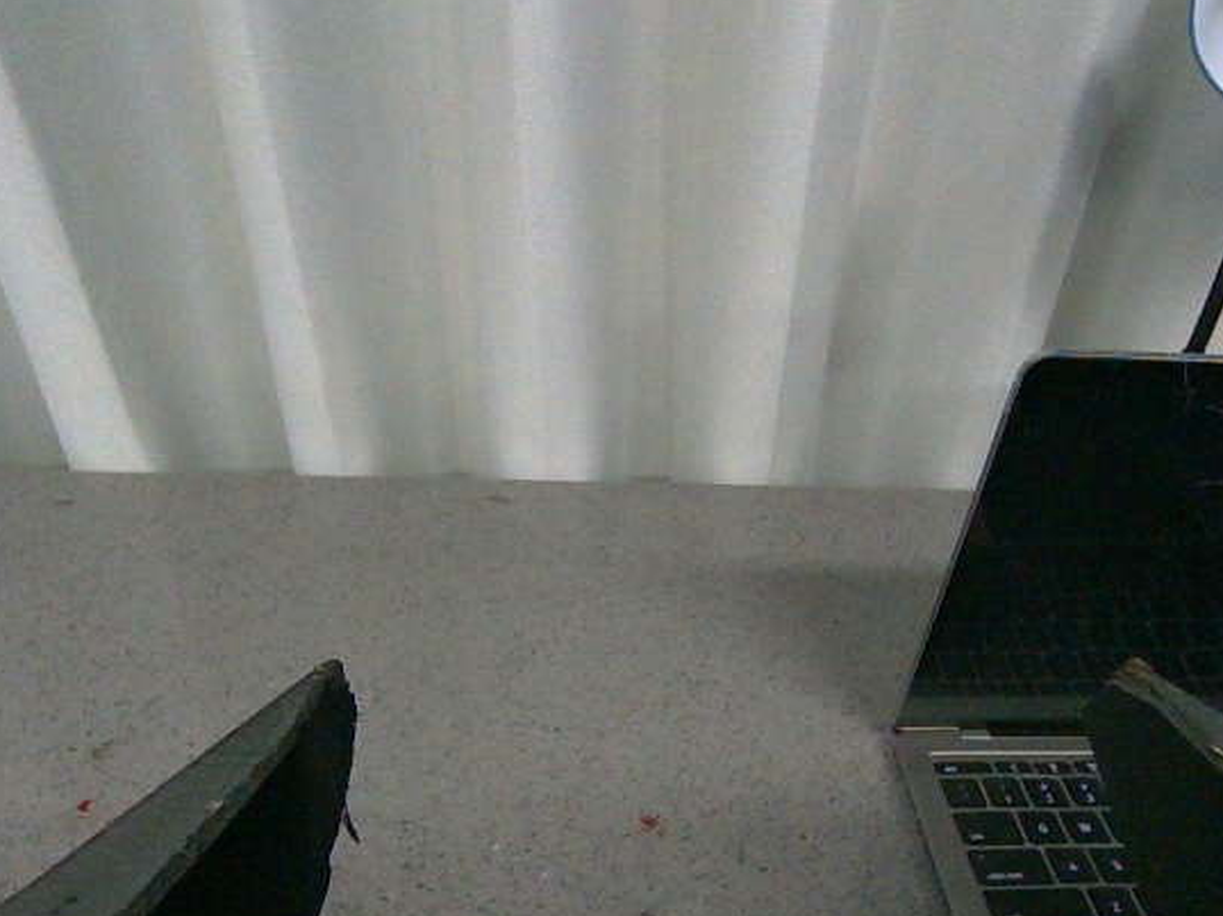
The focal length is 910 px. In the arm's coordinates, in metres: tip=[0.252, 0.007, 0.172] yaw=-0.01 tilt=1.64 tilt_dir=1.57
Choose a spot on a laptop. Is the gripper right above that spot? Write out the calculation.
Laptop: at (1051, 858)
Where the gripper would land: below the picture
Gap right in the picture ≈ 0.168 m
Gap up in the picture ≈ 0.191 m
Picture right, in the arm's axes = (cos(yaw), sin(yaw)) = (cos(-0.01), sin(-0.01)) = (1.000, -0.010)
Picture up, in the arm's axes = (-sin(yaw), cos(yaw)) = (0.010, 1.000)
Move = gap right × picture right + gap up × picture up = 0.168 × (1.000, -0.010) + 0.191 × (0.010, 1.000) = (0.170, 0.189) m
New position = tip + move = (0.252, 0.007) + (0.170, 0.189) = (0.422, 0.196) m
Length of the move = √(0.170² + 0.189²) = 0.254 m
Lined up (within 0.02 m)? 0.254 ≥ 0.02, so no
